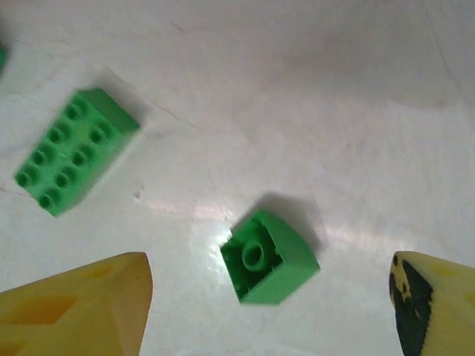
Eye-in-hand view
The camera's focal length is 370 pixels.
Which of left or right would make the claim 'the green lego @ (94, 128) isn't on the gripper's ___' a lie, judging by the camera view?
left
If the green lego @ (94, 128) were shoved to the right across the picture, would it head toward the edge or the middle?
the middle
